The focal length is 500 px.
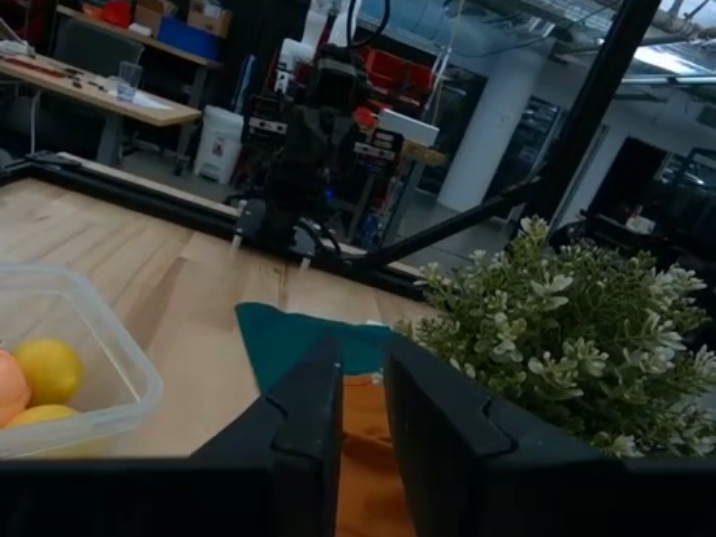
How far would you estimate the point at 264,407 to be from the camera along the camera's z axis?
0.070m

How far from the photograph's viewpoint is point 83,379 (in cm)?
30.5

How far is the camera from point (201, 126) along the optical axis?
4.870 metres

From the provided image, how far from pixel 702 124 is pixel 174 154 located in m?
5.557

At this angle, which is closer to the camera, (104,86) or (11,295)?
(11,295)

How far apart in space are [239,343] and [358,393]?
0.125 m

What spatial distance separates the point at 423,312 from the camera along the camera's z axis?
2.546 ft

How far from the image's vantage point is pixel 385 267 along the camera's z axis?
0.846m

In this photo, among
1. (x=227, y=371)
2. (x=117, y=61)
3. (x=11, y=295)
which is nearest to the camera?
(x=11, y=295)

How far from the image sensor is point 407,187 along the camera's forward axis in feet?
8.533

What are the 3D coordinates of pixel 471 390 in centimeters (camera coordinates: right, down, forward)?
(1.7, 1.9, 7.8)

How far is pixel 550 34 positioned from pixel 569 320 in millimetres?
6140

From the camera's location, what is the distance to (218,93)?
185.11 inches

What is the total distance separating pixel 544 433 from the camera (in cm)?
6.5

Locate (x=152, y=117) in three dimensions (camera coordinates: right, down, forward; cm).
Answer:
(-82.8, -61.0, 196.5)

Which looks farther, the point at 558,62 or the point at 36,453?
the point at 558,62

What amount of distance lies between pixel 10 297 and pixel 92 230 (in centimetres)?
25.6

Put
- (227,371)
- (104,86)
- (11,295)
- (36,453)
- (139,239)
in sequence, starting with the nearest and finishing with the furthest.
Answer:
1. (36,453)
2. (11,295)
3. (227,371)
4. (139,239)
5. (104,86)

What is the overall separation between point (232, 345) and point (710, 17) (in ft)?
19.143

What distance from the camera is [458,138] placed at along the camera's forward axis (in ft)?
19.027

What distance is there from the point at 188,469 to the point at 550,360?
0.248 m

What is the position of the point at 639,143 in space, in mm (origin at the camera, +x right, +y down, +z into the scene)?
(2942, -1316, 5513)

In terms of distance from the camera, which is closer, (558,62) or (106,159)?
(106,159)
